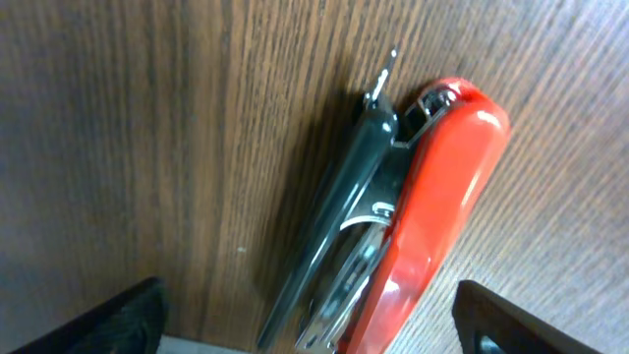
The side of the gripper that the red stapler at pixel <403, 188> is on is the right.
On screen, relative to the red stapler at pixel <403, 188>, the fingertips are lower.
